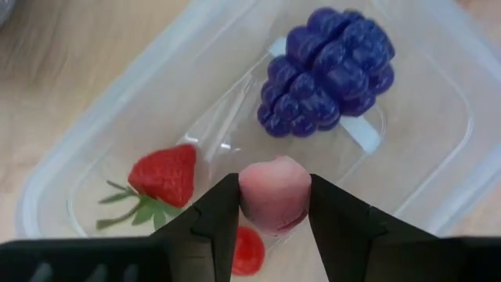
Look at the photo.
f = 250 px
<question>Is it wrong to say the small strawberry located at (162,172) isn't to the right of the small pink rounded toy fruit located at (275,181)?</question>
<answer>No</answer>
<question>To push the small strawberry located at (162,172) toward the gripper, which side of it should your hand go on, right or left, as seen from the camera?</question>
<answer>Left</answer>
